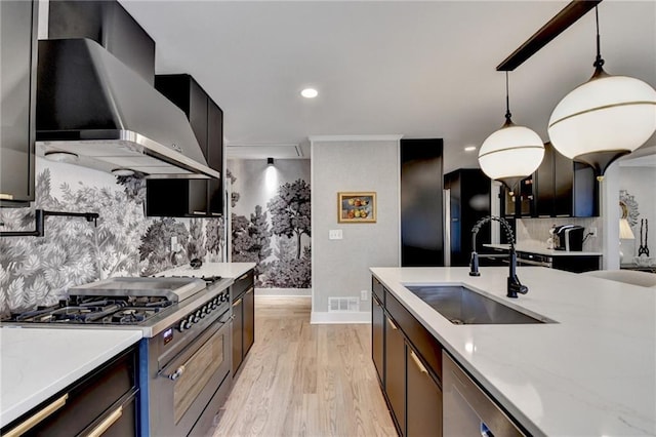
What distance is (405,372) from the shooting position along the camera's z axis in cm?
161

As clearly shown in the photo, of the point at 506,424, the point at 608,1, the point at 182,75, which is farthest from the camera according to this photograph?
the point at 182,75

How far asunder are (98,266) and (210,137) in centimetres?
136

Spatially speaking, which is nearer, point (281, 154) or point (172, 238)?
point (172, 238)

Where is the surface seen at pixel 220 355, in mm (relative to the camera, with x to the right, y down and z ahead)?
(-732, 935, 2072)

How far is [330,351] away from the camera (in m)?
3.20

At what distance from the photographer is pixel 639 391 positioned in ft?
2.30

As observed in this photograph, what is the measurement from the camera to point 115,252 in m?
2.01

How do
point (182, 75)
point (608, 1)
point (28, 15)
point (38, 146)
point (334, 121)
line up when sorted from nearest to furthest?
point (28, 15)
point (38, 146)
point (608, 1)
point (182, 75)
point (334, 121)

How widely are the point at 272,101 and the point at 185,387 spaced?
7.83 feet

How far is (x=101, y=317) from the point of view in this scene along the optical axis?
1310 mm

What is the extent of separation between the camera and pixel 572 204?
407 cm

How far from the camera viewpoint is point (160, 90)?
2342 mm

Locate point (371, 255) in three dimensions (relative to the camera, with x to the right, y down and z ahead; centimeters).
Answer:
(60, 51, 416)

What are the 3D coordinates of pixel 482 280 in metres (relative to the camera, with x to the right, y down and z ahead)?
(1.05, 0.42, 2.06)

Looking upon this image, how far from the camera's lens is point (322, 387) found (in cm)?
250

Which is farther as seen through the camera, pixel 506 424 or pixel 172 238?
pixel 172 238

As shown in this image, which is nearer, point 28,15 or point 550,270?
point 28,15

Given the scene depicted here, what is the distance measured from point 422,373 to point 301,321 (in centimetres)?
306

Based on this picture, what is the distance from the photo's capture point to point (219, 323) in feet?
6.68

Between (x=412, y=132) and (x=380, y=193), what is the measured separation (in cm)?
89

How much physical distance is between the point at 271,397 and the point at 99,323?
1559 millimetres

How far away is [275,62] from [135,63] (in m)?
0.87
